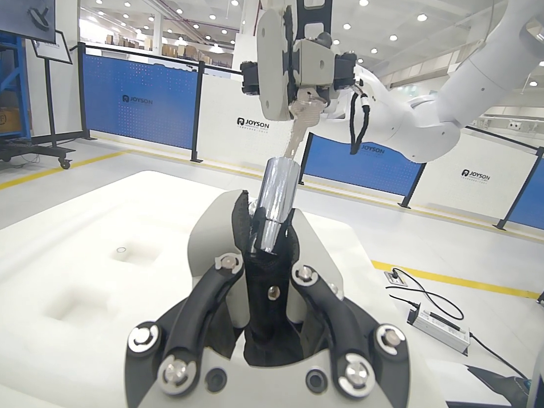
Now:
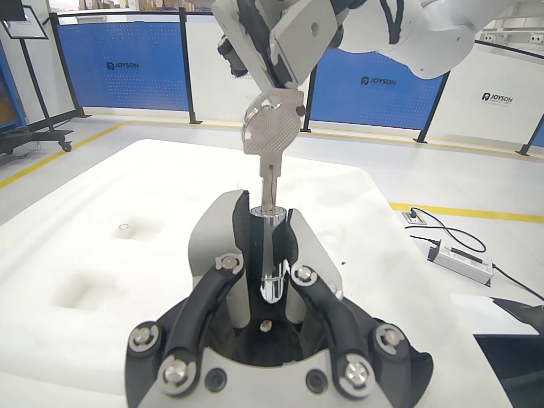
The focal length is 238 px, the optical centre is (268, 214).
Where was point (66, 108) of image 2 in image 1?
[73, 128]
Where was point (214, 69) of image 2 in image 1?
[221, 117]
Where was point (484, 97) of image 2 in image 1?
[464, 173]
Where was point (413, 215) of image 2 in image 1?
[395, 275]
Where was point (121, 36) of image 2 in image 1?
[141, 75]
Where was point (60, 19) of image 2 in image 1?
[87, 49]
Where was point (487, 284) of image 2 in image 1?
[464, 353]
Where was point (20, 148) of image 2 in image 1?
[19, 157]
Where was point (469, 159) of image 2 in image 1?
[449, 227]
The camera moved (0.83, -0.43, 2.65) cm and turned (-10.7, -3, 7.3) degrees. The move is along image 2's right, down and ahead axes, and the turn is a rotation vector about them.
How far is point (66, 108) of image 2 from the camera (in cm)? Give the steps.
In image 1: (73, 128)
Lens distortion: too large to triangulate
Depth by eye ≈ 283.0 cm
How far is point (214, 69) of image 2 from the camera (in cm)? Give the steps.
In image 1: (221, 117)
Lens distortion: small
Without the rotation = (221, 117) rotated by (10.7, 3, -7.3) degrees = (214, 69)
Shift in x = 214 - 214 = 0 px, too small to triangulate
Depth by eye ≈ 270.8 cm
